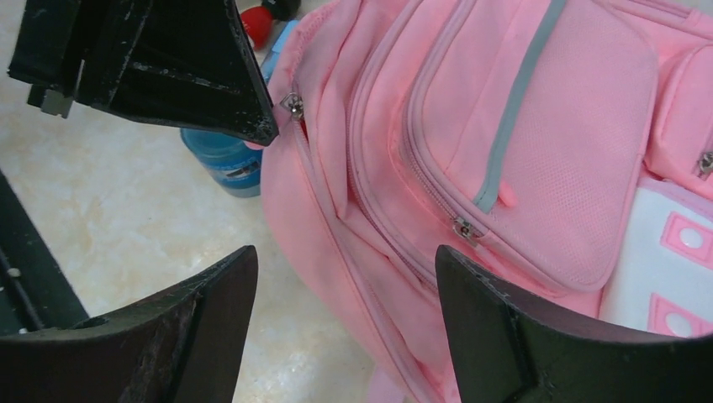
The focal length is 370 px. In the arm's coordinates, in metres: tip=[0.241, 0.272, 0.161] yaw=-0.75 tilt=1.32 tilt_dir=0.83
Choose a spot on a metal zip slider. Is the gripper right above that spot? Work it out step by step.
Metal zip slider: at (290, 102)
Spot straight below the gripper: (349, 286)
Offset right in the picture ≈ -0.032 m
Offset up in the picture ≈ 0.087 m
Picture right, in the arm's axes = (cos(yaw), sin(yaw)) = (cos(-0.75), sin(-0.75)) = (0.732, -0.682)
Picture up, in the arm's axes = (-sin(yaw), cos(yaw)) = (0.682, 0.732)
Move = offset right * picture right + offset up * picture up = -0.032 * (0.732, -0.682) + 0.087 * (0.682, 0.732) = (0.036, 0.086) m
Goal = tip + move = (0.241, 0.272) + (0.036, 0.086) = (0.277, 0.358) m
Distance to move = sqrt(0.036^2 + 0.086^2) = 0.093 m
Lined up (within 0.02 m)? 0.093 >= 0.02, so no
